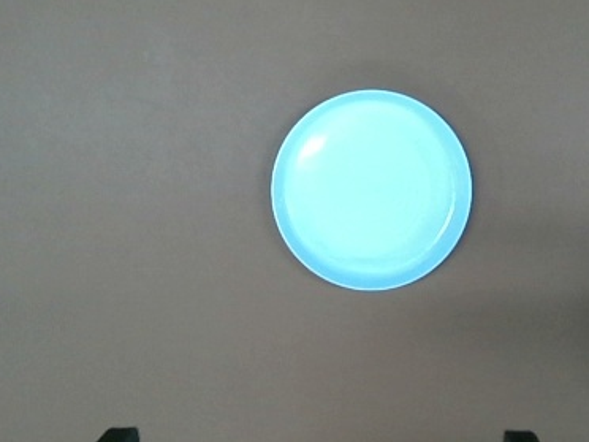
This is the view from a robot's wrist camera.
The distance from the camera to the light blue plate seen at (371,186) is 58.4 centimeters.
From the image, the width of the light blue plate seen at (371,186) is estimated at 18.7 centimeters.
